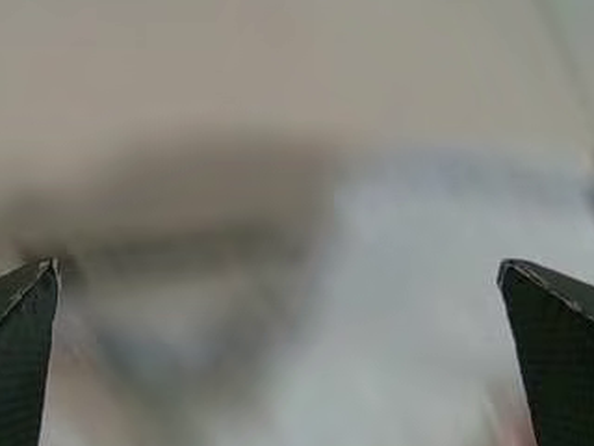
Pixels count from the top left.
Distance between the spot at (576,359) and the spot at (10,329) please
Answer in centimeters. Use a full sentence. The actual distance between the spot at (576,359) and the spot at (10,329) is close to 6.6 cm.
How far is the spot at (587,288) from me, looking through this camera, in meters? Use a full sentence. The depth of the spot at (587,288) is 0.099 m.
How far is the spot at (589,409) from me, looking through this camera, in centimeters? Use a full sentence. The camera is separated from the spot at (589,409) by 9.0 cm.
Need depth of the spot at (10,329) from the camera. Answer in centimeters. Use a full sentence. The distance from the camera to the spot at (10,329) is 8.4 cm.
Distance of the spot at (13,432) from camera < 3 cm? No.
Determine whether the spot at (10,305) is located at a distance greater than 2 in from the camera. Yes.
